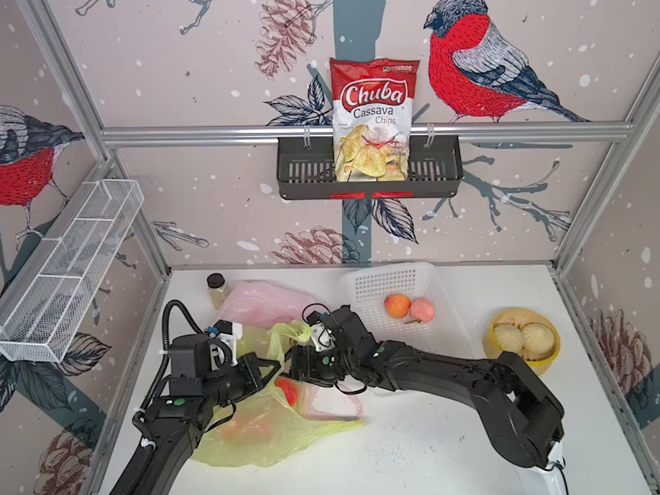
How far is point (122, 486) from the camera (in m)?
0.474
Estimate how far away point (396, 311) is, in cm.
106.3
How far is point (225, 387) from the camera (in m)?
0.707
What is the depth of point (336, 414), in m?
0.930
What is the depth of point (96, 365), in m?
0.958
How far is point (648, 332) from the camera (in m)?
0.954
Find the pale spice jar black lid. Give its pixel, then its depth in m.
(216, 281), 1.068 m
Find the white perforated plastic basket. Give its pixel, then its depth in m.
(365, 287), 1.103 m
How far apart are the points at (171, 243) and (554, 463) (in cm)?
109.4
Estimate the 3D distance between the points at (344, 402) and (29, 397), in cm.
60.9
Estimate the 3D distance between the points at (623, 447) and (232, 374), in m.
0.838
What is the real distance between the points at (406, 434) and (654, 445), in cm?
54.7
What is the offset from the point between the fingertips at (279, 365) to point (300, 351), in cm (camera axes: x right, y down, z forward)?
4.2, -2.8, -0.8
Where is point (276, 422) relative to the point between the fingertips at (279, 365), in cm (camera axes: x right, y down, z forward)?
-0.3, 10.6, -2.2
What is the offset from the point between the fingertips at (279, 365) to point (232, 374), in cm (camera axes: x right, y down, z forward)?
-6.7, 0.0, -10.2
